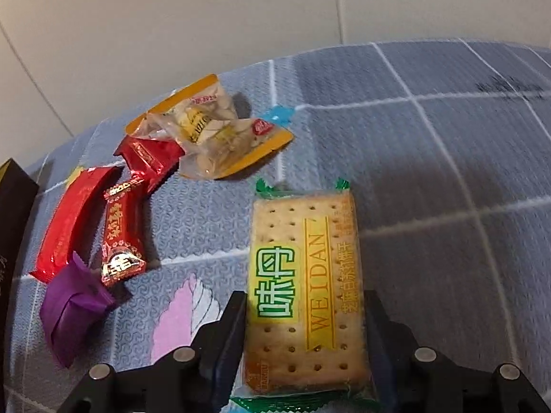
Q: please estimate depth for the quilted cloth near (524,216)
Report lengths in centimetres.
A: 13.4
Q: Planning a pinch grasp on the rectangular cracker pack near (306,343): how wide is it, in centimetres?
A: 4.6
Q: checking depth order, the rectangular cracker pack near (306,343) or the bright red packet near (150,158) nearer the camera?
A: rectangular cracker pack
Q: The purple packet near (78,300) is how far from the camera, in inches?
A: 4.9
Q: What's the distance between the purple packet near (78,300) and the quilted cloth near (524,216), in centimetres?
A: 25.6
